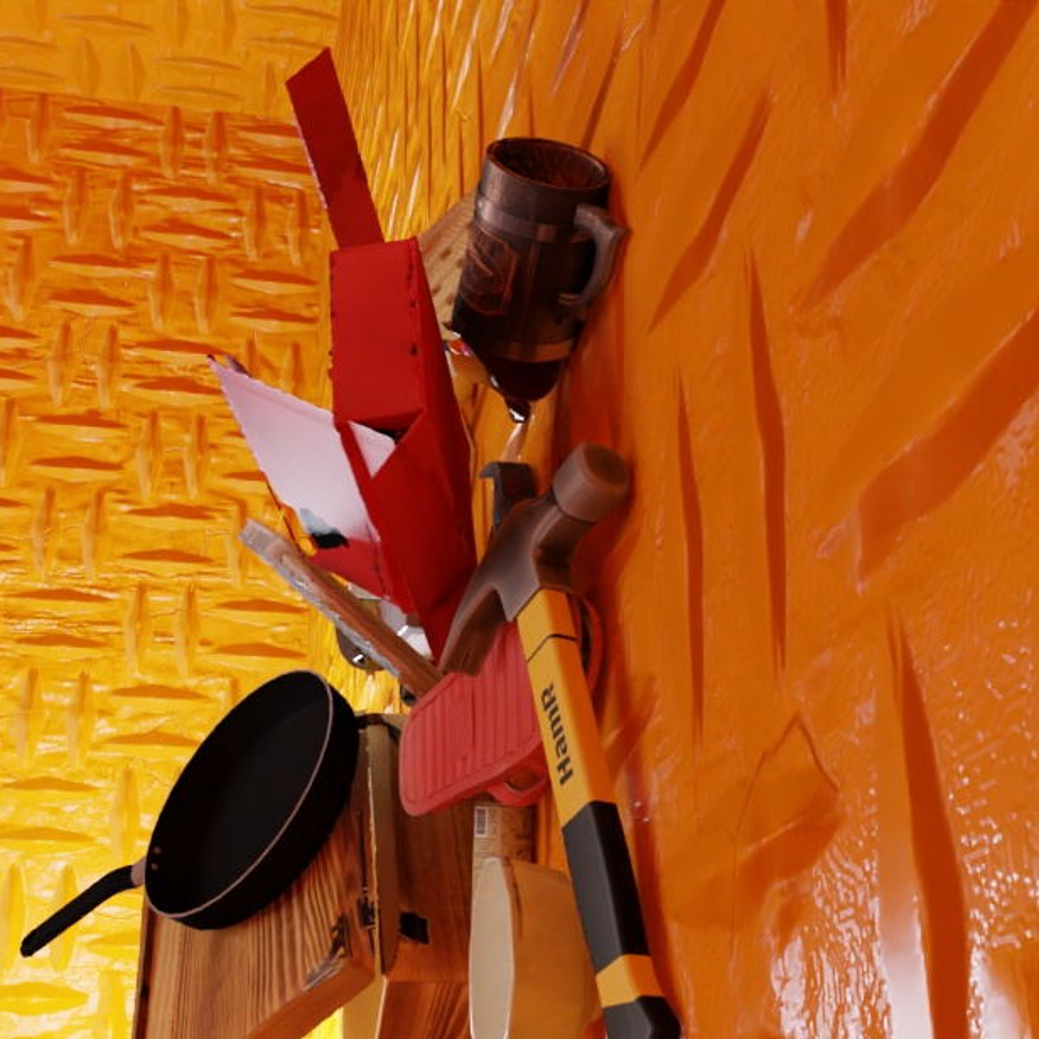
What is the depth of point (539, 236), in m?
0.867
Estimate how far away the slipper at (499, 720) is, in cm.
94.7
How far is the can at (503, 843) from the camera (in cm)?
100.1
